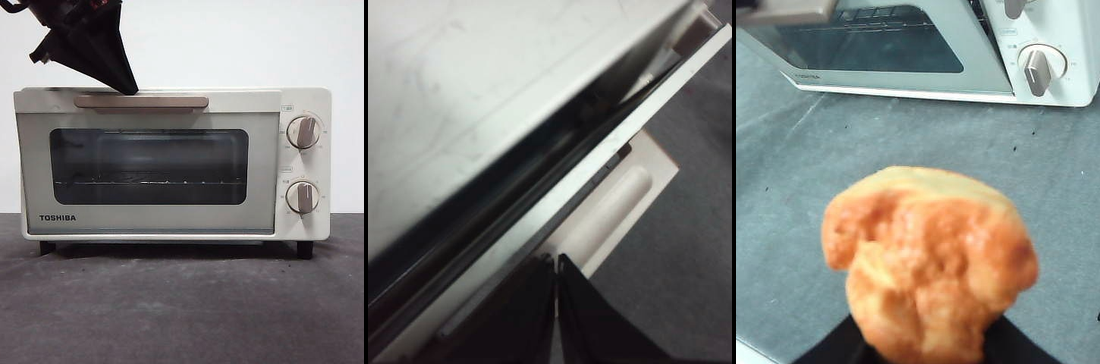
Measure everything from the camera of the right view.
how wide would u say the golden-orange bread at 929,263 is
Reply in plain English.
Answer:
About 4.1 centimeters, judging by the image.
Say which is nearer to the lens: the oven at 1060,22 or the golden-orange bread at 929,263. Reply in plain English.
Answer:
The golden-orange bread.
